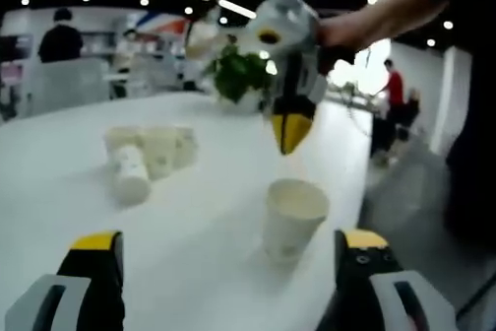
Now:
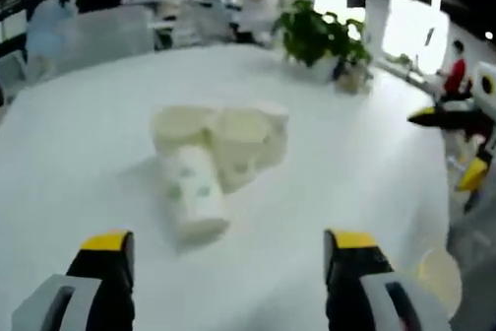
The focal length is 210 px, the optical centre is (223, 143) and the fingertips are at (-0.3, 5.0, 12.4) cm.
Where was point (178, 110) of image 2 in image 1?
[122, 128]
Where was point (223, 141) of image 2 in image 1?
[148, 139]
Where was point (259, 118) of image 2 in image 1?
[173, 129]
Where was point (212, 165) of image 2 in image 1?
[142, 158]
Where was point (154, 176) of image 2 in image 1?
[106, 173]
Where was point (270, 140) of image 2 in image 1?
[182, 145]
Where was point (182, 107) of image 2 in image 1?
[125, 126]
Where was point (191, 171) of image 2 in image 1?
[127, 157]
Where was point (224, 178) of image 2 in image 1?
[150, 168]
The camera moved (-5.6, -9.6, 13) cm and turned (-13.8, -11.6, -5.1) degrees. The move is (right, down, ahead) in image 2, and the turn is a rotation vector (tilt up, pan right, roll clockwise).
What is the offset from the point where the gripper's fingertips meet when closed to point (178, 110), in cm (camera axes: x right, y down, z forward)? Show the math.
In image 1: (122, 128)
Lens distortion: too large to triangulate
Depth ~ 25.6 cm
Right of the camera = (x - centre x) * depth / focal length = (178 - 223) * 25.6 / 210 = -5.5 cm
Down from the camera = (y - centre y) * depth / focal length = (110 - 143) * 25.6 / 210 = -4.0 cm
From the fingertips = (right, down, depth) - fingertips = (-5.5, -4.0, 25.6) - (-0.3, 5.0, 12.4) = (-5.2, -9.0, 13.2) cm
Between the fingers? no
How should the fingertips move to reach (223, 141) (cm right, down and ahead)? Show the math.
In image 1: (148, 139)
Lens distortion: small
With the camera's turn undone = (148, 139) rotated by (13.8, 11.6, 5.1) degrees = (194, 84)
Parallax in y = 84 - 141 = -57 px
Pixels from centre = 84 - 143 = -59 px
Depth = (focal length * move down - pixels from centre * move ahead) / parallax = (210 * (-9.6) - (-59) * 13) / (-57) = (-2016 - (-767)) / (-57) = -1249 / (-57) = 21.9 cm
Right of the camera = (x - centre x) * depth / focal length = (223 - 223) * 21.9 / 210 = 0.0 cm
Down from the camera = (y - centre y) * depth / focal length = (141 - 143) * 21.9 / 210 = -0.2 cm
From the fingertips = (right, down, depth) - fingertips = (0.0, -0.2, 21.9) - (-0.3, 5.0, 12.4) = (0.3, -5.2, 9.5) cm
Between the fingers? no
